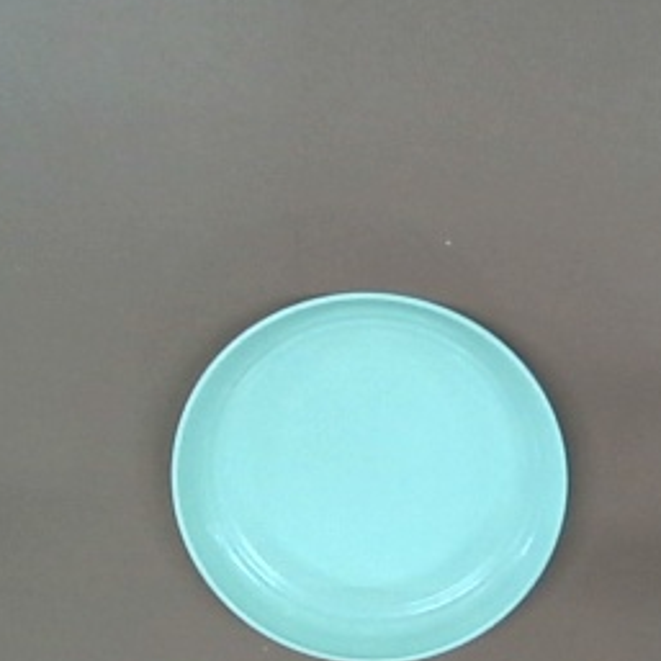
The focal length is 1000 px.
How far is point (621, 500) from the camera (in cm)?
53.5
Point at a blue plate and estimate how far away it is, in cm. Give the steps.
Position in the image: (369, 453)
Endpoints: (173, 478), (567, 478)
Size in the image = 567 - 173 = 394 px
Real size ≈ 20.4 cm
Distance = focal length × real size / size in the image = 1000 × 20.4 / 394 = 51.8 cm
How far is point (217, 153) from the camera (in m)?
0.477
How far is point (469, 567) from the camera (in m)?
0.540
